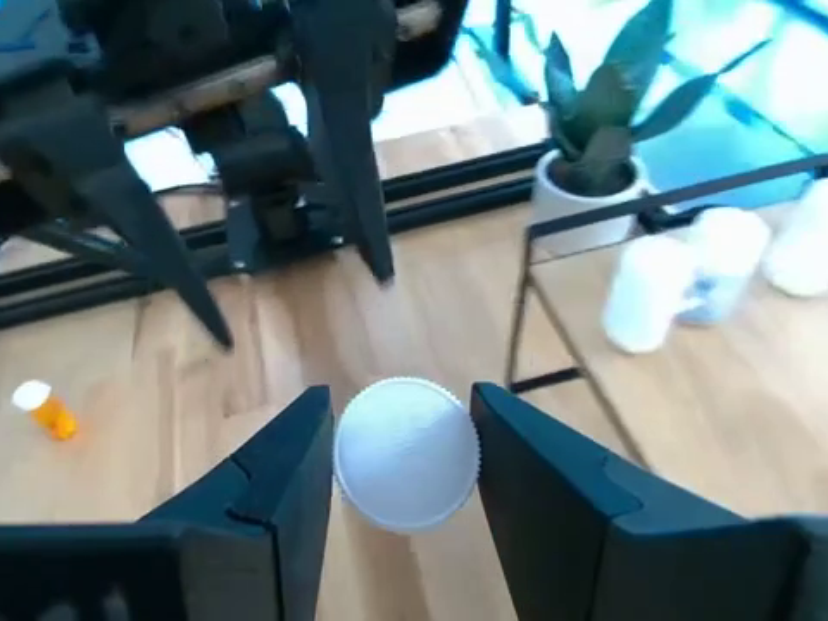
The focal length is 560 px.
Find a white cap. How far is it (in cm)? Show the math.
Pixel: (407, 440)
Opposite edges: (407, 378), (407, 532)
Apparent size = 532 - 378 = 154 px
Real size ≈ 2.6 cm
Distance = focal length × real size / apparent size = 560 × 2.6 / 154 = 9.5 cm
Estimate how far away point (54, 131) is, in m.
0.152
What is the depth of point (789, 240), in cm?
30.7
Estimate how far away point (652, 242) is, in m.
0.280
